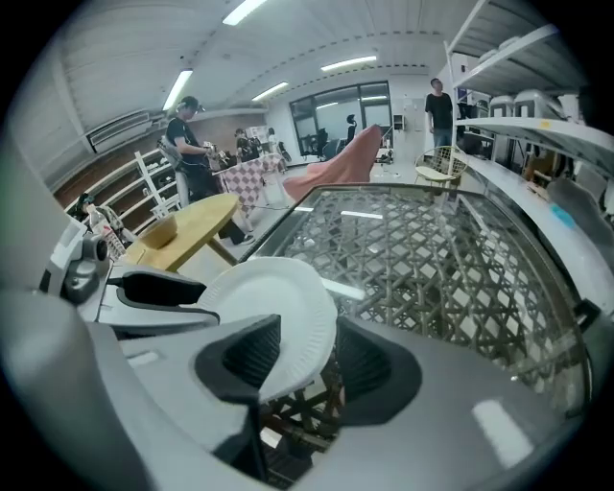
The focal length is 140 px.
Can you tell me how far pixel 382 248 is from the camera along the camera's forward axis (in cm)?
22.7

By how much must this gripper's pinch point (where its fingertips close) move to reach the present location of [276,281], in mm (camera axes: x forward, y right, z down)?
(26, -23, -18)

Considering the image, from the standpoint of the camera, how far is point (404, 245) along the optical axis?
22.1 centimetres

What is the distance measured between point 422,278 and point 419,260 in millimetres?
36

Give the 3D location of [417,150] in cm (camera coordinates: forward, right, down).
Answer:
(305.3, 309.3, -267.5)

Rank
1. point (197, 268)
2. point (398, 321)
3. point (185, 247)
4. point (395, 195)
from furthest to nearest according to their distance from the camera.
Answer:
point (197, 268)
point (395, 195)
point (185, 247)
point (398, 321)

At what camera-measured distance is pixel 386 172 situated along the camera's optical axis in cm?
288.3

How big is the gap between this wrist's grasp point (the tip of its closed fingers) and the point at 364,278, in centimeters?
12.0

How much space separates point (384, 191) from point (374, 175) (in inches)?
118.20

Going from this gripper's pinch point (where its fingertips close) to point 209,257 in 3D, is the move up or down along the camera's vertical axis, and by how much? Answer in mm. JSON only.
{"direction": "down", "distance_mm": 111}

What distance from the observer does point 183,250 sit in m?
0.208

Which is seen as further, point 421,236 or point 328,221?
point 328,221

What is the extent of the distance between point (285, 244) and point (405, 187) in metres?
0.403

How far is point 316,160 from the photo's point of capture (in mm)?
4838

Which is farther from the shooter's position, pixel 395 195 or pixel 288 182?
pixel 288 182

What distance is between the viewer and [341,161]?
0.754 m

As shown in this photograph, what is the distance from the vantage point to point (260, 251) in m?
0.268

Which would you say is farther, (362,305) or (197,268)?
(197,268)

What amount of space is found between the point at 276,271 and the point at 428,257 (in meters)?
0.229

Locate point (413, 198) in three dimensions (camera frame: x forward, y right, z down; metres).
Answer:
(0.329, 0.281, -0.122)

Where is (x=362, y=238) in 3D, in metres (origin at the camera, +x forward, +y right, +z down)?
(0.257, 0.099, -0.011)

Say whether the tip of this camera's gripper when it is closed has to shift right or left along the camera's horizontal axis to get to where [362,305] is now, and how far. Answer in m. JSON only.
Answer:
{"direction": "right", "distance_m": 0.073}

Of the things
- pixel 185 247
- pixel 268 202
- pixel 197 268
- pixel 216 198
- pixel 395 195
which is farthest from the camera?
pixel 268 202

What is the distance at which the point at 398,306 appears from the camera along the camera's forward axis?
150 millimetres

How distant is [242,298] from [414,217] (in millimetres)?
353

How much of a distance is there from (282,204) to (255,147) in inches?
37.44

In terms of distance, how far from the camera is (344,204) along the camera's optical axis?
1.203ft
